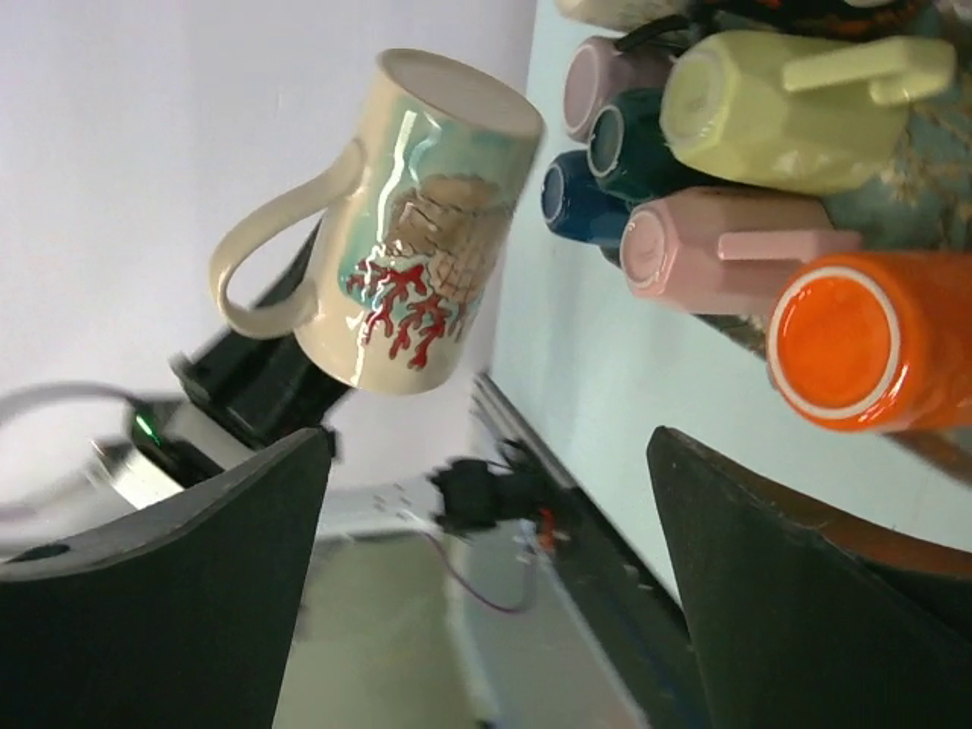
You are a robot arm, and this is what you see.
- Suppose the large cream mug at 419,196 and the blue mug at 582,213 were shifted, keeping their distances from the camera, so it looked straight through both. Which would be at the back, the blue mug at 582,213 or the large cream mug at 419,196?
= the blue mug
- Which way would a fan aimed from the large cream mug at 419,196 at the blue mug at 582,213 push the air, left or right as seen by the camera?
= right
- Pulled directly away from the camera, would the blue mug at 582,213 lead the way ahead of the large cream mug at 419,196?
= yes
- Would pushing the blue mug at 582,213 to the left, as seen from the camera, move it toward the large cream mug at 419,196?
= yes
